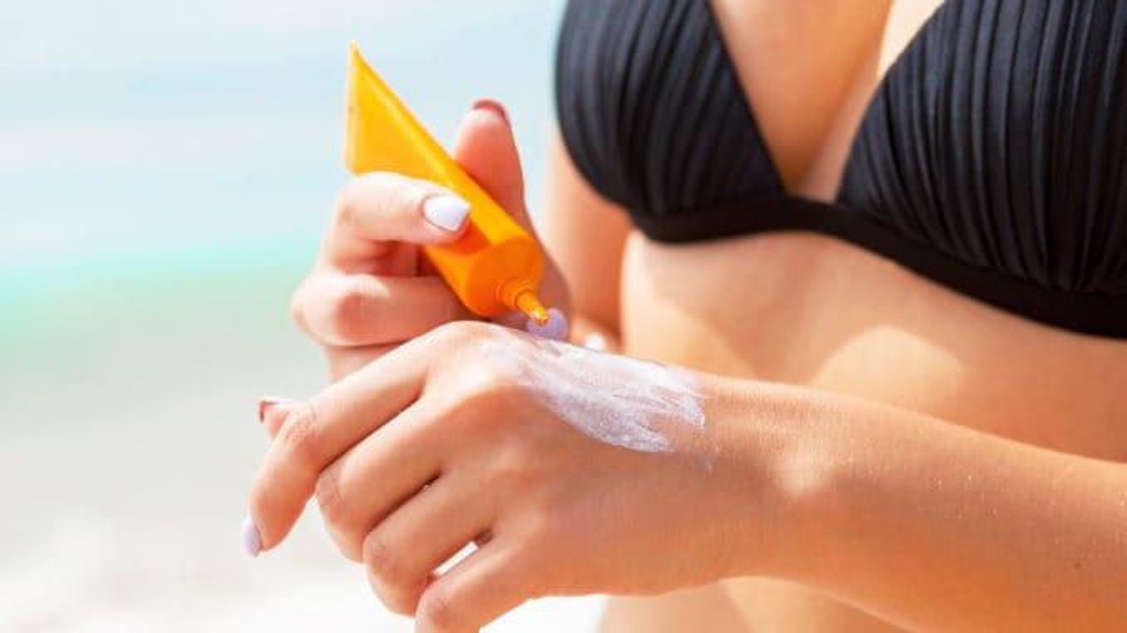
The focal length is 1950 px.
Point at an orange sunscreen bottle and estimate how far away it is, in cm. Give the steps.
Pixel: (487, 233)
Edge pixels: (348, 73), (541, 323)
Span in pixels = √((541 − 348)² + (323 − 73)²) = 316 px
Real span ≈ 10.5 cm
Depth = focal length × real span ÷ span in pixels = 1950 × 10.5 ÷ 316 = 64.8 cm
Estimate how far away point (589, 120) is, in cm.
81.2
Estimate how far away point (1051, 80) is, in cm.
67.3
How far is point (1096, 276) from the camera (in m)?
0.69
